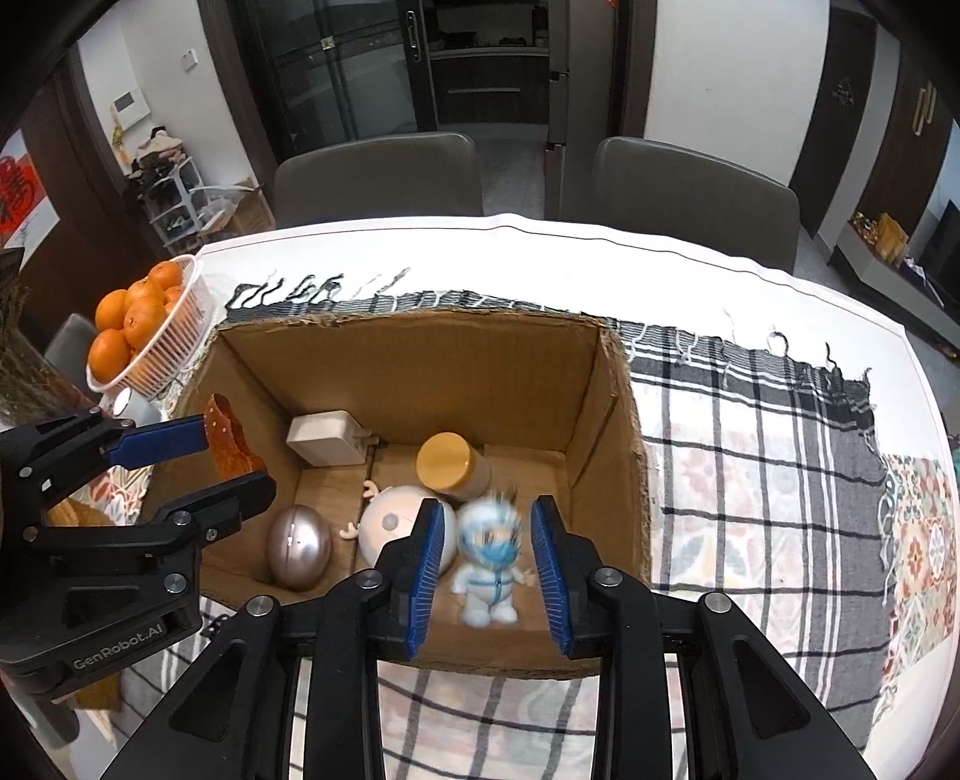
Query: Find the grey ball in the camera frame (x right, y down, z forward) and report its coordinates in millimeters.
Result: [-131, 89, 225]
Query: Locate the tan lid in 3D relative to the camera. Output x, y, z in millimeters, where the axes are x right, y down, z forward.
Result: [-27, 30, 240]
